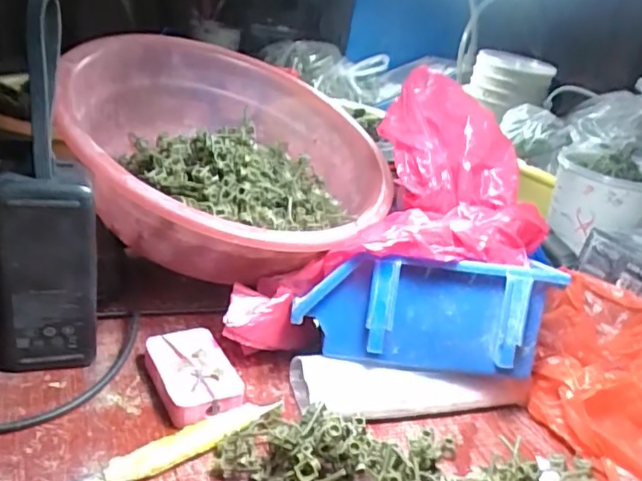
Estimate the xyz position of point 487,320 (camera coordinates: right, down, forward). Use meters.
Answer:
(0.112, 0.054, 0.384)

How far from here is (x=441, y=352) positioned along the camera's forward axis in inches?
15.37

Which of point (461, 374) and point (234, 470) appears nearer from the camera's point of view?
point (234, 470)

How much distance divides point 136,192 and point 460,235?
203 millimetres

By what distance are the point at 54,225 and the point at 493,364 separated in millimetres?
287

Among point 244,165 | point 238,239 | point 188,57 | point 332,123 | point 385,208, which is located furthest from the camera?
point 332,123

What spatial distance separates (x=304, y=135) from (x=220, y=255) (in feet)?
0.79

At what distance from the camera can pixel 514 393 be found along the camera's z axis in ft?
1.36

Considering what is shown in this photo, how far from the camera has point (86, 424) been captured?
34.3cm

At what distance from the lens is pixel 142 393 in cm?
37.3

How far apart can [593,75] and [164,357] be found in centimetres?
134.0

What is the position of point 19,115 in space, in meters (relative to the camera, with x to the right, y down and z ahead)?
(-0.278, -0.116, 0.534)

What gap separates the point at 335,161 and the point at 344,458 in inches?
11.89

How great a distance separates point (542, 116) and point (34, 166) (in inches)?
26.41

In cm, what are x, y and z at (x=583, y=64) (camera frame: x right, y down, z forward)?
(62.2, -41.8, 134.3)

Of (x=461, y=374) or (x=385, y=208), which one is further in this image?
(x=385, y=208)

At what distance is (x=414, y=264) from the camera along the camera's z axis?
0.37 m

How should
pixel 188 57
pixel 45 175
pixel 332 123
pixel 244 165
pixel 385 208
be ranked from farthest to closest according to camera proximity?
pixel 332 123 > pixel 188 57 > pixel 385 208 > pixel 244 165 > pixel 45 175

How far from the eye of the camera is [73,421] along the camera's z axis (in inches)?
13.55

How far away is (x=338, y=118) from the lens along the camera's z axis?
558mm

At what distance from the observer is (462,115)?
42.3 cm

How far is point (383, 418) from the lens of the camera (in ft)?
1.26

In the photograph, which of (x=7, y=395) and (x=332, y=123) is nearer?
(x=7, y=395)
